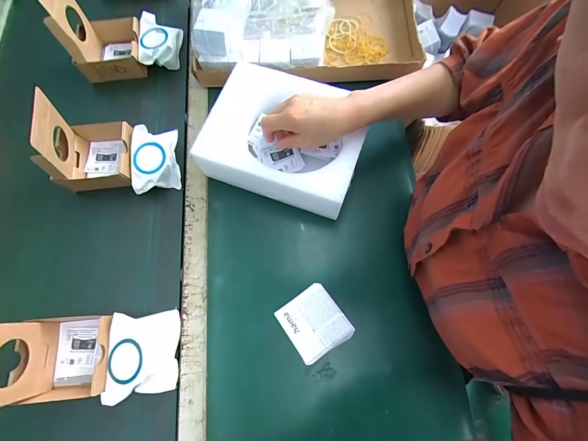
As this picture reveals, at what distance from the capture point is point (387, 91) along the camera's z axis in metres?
0.383

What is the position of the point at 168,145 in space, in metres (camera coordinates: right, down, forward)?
(-0.212, -0.126, 0.471)

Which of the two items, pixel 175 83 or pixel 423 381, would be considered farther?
pixel 175 83

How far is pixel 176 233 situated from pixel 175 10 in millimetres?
518

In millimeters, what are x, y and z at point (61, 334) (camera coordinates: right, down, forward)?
(-339, 166, 408)

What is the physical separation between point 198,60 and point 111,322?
440 millimetres

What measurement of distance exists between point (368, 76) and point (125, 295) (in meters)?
0.603

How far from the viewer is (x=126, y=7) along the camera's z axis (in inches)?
24.69

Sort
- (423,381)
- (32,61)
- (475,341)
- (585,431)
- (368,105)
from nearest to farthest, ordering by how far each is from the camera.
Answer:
(585,431)
(475,341)
(368,105)
(423,381)
(32,61)

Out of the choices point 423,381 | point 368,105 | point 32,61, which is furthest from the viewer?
point 32,61

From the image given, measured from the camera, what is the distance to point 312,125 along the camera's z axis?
381mm

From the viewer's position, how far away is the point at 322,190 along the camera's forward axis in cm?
38.5

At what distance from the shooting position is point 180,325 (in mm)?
412

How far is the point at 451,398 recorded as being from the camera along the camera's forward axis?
0.386m

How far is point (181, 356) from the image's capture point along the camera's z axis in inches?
15.79

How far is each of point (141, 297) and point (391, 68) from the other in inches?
24.23

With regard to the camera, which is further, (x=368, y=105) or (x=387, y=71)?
(x=387, y=71)

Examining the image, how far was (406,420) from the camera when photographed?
1.278 ft

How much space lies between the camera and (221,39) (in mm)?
455

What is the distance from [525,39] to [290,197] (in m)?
0.328

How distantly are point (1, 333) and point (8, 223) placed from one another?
0.231 meters

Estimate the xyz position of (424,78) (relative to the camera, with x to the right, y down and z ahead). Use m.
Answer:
(0.181, -0.197, 0.389)

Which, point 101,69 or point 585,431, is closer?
point 585,431
